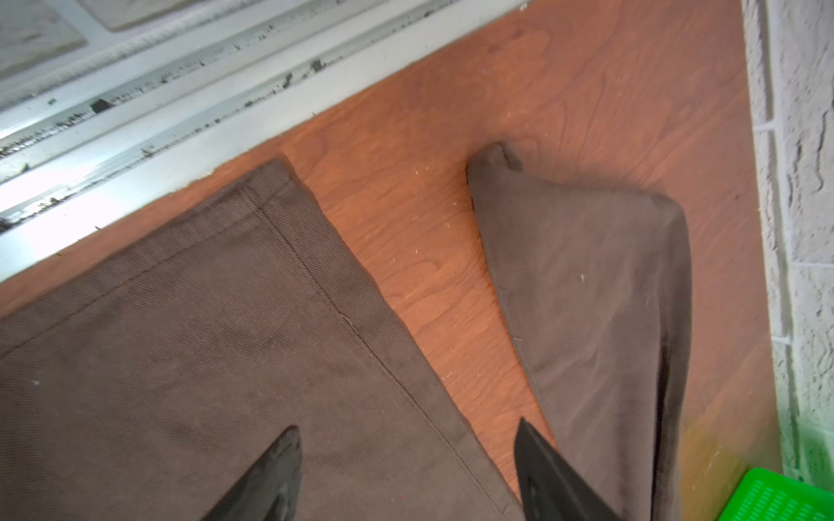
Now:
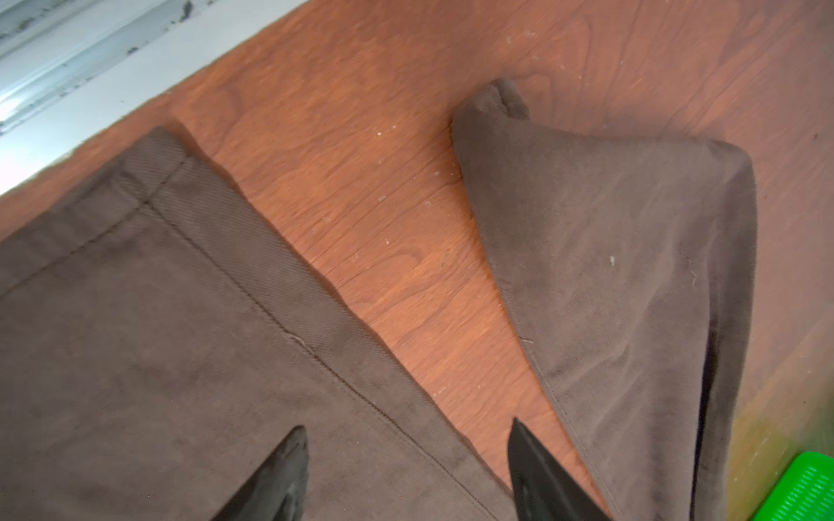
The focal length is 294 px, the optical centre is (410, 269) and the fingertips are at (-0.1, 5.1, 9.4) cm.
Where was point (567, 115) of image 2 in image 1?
[549, 169]
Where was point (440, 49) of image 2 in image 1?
[462, 118]
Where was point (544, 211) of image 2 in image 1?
[532, 235]
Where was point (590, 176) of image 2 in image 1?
[565, 213]
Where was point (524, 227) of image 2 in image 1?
[518, 246]
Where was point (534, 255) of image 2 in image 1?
[524, 268]
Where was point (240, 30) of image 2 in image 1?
[330, 98]
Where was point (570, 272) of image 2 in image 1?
[550, 283]
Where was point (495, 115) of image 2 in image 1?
[500, 166]
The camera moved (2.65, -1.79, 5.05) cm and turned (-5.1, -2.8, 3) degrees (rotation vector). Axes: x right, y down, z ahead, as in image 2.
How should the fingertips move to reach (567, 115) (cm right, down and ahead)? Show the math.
Match in image 1: (549, 169)
Lens distortion: small, but non-square pixels can throw off triangulation
Depth by eye: about 18.3 cm
Right of the camera: about 9.8 cm
Down from the camera: about -9.0 cm
From the fingertips = (right, down, depth) - fingertips = (9.8, -9.0, 18.3) - (-0.1, 5.1, 9.4) = (9.9, -14.1, 8.9) cm
Between the fingers? no
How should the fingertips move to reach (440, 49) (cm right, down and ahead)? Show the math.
Match in image 1: (462, 118)
Lens distortion: small
Corrected for the turn = (462, 118) rotated by (5.1, 2.8, -3) degrees = (471, 78)
Parallax in x = 471 - 440 = 31 px
Pixels from centre = 471 - 410 = 61 px
Depth = (focal length * move right - pixels from centre * move ahead) / parallax = (294 * 2.65 - 61 * 5.05) / 31 = (779.1 - 308.05) / 31 = 471.05 / 31 = 15.2 cm
Right of the camera: about 1.6 cm
Down from the camera: about -10.7 cm
From the fingertips = (right, down, depth) - fingertips = (1.6, -10.7, 15.2) - (-0.1, 5.1, 9.4) = (1.7, -15.8, 5.8) cm
Between the fingers? no
